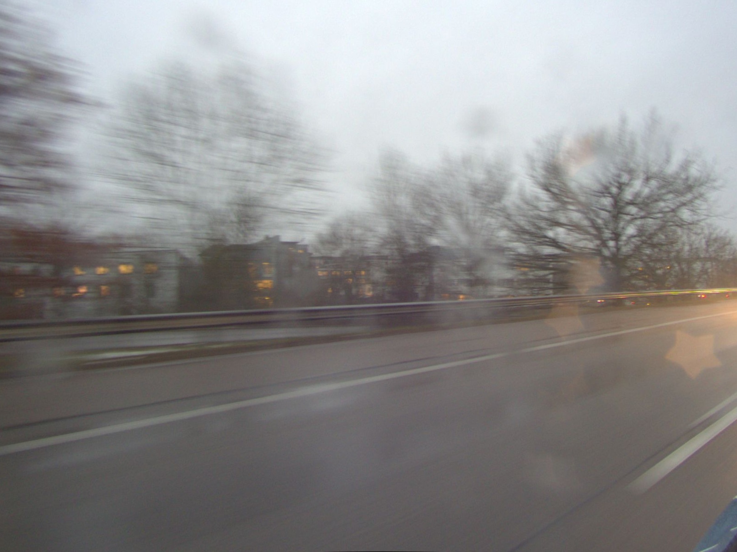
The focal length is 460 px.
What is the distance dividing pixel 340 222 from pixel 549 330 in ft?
99.5

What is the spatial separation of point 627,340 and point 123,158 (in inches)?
579

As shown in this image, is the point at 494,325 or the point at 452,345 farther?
the point at 494,325

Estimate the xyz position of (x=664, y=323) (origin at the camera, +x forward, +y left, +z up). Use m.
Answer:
(13.93, -9.20, -1.42)

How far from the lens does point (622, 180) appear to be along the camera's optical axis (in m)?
24.7

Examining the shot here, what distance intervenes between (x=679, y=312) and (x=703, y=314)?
1.24 metres

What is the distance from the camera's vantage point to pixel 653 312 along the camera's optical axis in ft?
58.1

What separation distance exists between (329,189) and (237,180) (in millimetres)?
2890

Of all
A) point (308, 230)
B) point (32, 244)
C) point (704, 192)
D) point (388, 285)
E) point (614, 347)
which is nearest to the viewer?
point (614, 347)

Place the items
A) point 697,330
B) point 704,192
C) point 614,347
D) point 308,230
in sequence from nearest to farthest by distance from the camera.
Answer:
point 614,347, point 697,330, point 308,230, point 704,192

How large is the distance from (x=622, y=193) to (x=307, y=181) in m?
22.3

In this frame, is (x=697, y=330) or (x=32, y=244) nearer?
(x=32, y=244)

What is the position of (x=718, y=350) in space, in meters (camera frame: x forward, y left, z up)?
(8.83, -6.92, -1.42)

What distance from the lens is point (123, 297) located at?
28477mm

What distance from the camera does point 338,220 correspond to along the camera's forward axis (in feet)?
122

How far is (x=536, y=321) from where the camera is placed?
14286 mm

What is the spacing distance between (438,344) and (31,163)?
12095mm

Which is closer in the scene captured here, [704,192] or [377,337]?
[377,337]

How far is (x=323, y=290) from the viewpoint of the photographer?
4787cm

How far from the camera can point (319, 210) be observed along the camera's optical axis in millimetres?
16576

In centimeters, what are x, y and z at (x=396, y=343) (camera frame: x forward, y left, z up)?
(989, -62, -140)

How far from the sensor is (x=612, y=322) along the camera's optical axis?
46.3 feet

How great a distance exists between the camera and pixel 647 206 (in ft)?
93.7
